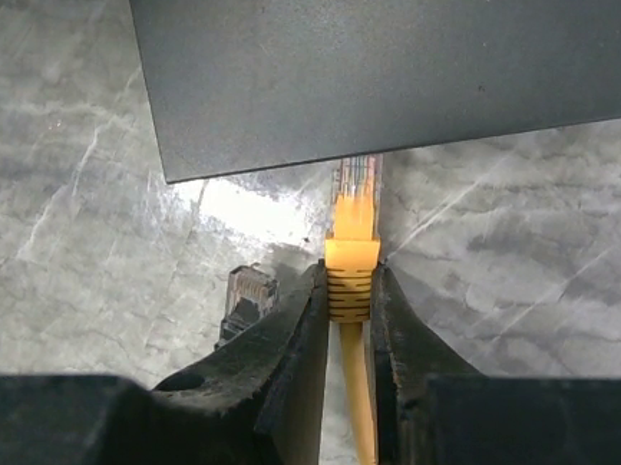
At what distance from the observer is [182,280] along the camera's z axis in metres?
0.163

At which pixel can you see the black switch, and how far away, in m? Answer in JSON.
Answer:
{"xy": [473, 13], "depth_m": 0.112}

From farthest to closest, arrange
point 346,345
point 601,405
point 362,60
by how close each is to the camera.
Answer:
point 346,345 → point 362,60 → point 601,405

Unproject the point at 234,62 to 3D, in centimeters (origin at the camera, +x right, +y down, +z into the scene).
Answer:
(-1.7, -3.7, 12.5)

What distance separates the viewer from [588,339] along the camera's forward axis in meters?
0.142

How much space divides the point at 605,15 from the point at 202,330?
0.128 meters

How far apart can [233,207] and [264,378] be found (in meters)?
0.083

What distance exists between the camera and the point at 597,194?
0.443 feet

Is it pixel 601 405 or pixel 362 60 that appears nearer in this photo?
pixel 601 405

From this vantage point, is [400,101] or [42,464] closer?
[42,464]

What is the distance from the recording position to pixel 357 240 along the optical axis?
13.8 centimetres

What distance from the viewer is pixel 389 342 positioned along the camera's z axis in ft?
0.302

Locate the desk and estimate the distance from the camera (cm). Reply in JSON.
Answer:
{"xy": [43, 201], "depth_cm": 16.7}

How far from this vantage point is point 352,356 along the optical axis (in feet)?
0.477

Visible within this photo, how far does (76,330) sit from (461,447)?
16.2cm

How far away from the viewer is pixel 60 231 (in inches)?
6.60

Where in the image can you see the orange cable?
(359,414)

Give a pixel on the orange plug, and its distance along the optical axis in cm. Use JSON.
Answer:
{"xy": [354, 221], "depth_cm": 13.7}

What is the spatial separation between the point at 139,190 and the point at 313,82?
6.4 cm

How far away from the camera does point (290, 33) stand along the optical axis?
0.121 meters

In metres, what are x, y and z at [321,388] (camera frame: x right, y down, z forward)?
(0.003, 0.035, 0.128)
